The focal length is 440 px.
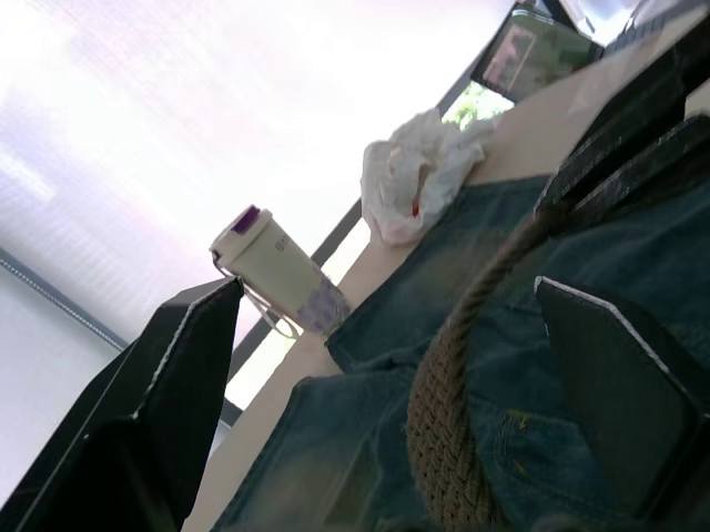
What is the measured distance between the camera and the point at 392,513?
277 millimetres

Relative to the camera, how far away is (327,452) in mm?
370

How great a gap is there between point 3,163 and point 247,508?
0.648 meters

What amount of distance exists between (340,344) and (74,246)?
1.616ft

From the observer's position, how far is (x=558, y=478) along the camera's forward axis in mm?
212

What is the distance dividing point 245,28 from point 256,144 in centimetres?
24.1

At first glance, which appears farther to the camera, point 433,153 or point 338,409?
point 433,153

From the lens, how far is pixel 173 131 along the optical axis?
0.776 m

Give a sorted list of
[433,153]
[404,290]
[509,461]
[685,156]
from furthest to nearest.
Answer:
[433,153] > [404,290] > [509,461] > [685,156]

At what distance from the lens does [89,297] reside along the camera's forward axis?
687 millimetres

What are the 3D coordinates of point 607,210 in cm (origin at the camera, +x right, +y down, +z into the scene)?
(7.7, -1.7, 13.2)

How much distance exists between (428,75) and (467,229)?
0.682m

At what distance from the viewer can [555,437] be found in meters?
0.228

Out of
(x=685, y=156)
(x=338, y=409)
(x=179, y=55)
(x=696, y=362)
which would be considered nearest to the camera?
(x=696, y=362)

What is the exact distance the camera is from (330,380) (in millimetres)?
442

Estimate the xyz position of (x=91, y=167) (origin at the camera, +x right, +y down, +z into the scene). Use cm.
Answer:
(-44.0, -16.0, 71.4)

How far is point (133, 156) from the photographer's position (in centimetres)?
74.3

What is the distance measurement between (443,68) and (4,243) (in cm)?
95.6

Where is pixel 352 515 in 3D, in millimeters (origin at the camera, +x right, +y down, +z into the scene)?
(-2, 176, 299)

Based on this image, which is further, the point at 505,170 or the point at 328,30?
the point at 328,30

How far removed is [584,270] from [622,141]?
204 millimetres

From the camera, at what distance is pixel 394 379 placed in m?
0.359

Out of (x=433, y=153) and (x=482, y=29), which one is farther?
(x=482, y=29)
